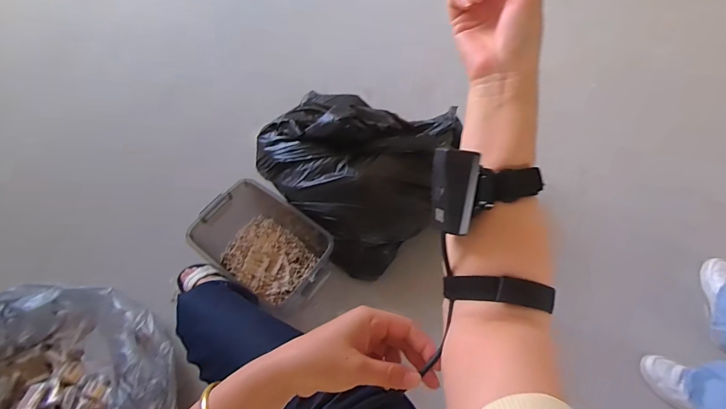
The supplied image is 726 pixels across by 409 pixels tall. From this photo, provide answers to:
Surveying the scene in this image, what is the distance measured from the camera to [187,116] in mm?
990

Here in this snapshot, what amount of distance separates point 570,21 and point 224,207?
6.628 ft

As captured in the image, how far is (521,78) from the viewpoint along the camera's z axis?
13.80 inches

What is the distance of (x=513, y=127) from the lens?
34.6 centimetres

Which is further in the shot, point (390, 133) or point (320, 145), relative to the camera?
point (390, 133)

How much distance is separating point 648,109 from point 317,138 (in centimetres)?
136.7

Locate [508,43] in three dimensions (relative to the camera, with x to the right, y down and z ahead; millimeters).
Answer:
(128, -141, 347)

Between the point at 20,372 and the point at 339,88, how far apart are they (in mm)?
1306

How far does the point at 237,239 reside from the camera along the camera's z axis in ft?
4.123

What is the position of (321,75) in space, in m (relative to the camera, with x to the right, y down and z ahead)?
(-0.149, -0.468, 1.429)

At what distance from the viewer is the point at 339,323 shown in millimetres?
352

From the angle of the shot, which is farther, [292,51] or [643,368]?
[292,51]

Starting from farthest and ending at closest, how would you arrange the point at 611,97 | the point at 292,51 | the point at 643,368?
1. the point at 611,97
2. the point at 292,51
3. the point at 643,368

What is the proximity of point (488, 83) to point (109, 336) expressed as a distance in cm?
115.4

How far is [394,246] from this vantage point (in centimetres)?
115.8

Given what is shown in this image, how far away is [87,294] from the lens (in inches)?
43.48

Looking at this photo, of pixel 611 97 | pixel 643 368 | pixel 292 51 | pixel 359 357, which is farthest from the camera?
pixel 611 97

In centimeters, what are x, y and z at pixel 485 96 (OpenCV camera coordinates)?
(11.2, -9.9, 36.0)

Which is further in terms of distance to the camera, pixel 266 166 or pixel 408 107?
pixel 408 107

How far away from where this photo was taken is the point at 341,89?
1533 mm

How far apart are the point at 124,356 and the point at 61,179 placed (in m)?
0.491

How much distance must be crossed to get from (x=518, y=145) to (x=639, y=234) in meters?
1.643

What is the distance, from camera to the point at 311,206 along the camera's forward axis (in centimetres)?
112.6
